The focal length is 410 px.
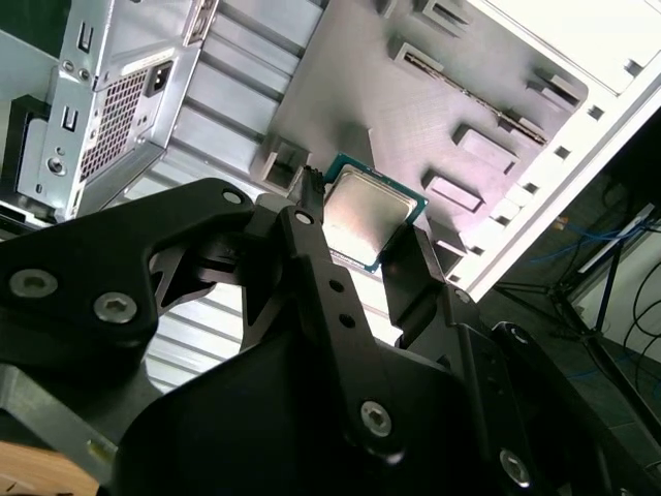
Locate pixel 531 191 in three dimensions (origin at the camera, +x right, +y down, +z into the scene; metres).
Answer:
(0.192, -0.050, 0.388)

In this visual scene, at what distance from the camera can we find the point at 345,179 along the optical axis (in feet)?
0.479

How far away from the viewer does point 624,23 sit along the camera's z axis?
0.309 meters

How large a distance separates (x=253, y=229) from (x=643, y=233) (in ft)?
4.823

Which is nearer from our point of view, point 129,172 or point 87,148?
point 87,148

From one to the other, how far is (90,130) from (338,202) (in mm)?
126

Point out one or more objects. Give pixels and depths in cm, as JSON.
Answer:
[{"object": "grey moulded tray", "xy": [413, 115], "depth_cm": 34.2}, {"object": "cpu", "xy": [371, 207], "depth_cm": 15.0}]

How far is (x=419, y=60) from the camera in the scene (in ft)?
0.990

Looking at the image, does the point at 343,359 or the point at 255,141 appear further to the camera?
the point at 255,141

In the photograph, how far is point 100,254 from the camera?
0.075 metres

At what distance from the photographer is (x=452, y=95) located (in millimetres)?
334

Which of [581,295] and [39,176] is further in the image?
[581,295]

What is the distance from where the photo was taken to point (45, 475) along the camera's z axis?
880mm

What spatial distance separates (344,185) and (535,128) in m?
0.248

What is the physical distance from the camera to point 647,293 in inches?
52.80

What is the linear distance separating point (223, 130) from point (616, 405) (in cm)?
221.9

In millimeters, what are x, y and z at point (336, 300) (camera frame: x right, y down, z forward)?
(1, 12, 88)

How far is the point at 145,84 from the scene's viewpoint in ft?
0.908
